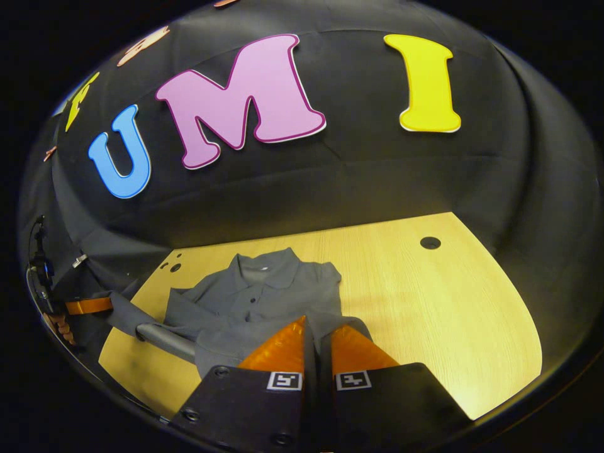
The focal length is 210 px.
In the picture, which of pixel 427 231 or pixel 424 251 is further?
pixel 427 231

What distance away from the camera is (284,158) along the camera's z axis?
42.9 centimetres

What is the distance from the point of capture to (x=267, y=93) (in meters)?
0.32

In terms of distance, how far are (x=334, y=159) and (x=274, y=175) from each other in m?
0.15

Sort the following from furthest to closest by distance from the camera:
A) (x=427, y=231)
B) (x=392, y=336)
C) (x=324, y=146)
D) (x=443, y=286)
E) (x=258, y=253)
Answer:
1. (x=258, y=253)
2. (x=427, y=231)
3. (x=324, y=146)
4. (x=443, y=286)
5. (x=392, y=336)

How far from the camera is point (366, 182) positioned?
467 mm

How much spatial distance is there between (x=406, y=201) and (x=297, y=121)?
0.37 meters

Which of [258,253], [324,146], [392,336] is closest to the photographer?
[392,336]

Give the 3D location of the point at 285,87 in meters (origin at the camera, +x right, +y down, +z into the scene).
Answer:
(-0.035, -0.308, 0.306)

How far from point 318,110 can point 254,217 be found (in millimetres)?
377

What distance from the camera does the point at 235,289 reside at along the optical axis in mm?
474

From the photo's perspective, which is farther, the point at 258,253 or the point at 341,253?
the point at 258,253

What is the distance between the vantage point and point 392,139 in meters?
0.37

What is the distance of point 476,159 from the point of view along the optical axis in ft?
1.18

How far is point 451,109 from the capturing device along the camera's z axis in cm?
27.9

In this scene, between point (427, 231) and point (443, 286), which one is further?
point (427, 231)

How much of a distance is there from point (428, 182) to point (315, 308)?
0.44m

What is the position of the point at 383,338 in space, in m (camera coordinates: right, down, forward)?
(0.132, 0.208, 0.266)

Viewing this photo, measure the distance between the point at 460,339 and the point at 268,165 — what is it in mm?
550

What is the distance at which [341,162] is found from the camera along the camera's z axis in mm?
429

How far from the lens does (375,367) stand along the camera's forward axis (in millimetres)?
70

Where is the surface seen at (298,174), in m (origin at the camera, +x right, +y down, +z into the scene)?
(-0.009, -0.138, 0.462)

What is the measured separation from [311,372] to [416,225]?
550 mm
